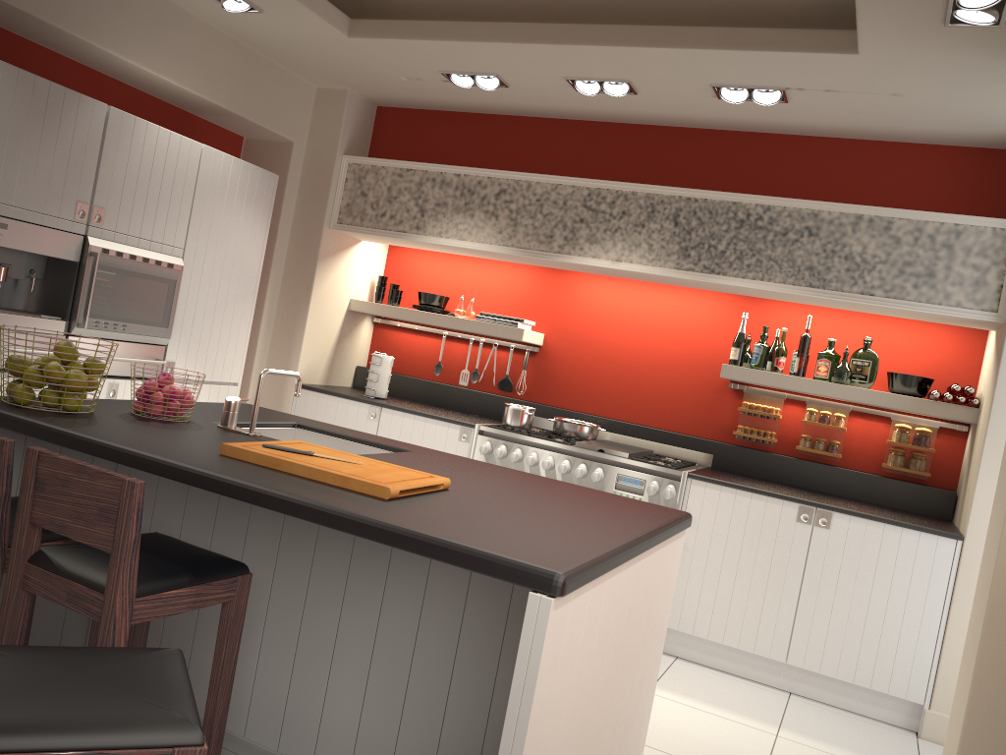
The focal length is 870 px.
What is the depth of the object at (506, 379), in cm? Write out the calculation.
Edges: (511, 346), (511, 392)
Actual size: about 32.0 cm
Size in the image = 392 - 346 = 46 px
Distance = focal length * actual size / size in the image = 870 * 32.0 / 46 = 605.2 cm
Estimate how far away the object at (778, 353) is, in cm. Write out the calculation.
Edges: (786, 327), (777, 373)
Actual size: about 27.7 cm
Size in the image = sqrt((786 - 777)^2 + (373 - 327)^2) = 47 px
Distance = focal length * actual size / size in the image = 870 * 27.7 / 47 = 512.7 cm
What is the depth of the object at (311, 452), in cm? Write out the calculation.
Edges: (264, 445), (359, 463)
Actual size: about 28.8 cm
Size in the image = sqrt((359 - 264)^2 + (463 - 445)^2) = 97 px
Distance = focal length * actual size / size in the image = 870 * 28.8 / 97 = 258.3 cm
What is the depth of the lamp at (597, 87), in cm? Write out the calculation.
Edges: (574, 87), (634, 89)
Actual size: about 33.2 cm
Size in the image = sqrt((634 - 574)^2 + (89 - 87)^2) = 60 px
Distance = focal length * actual size / size in the image = 870 * 33.2 / 60 = 481.4 cm
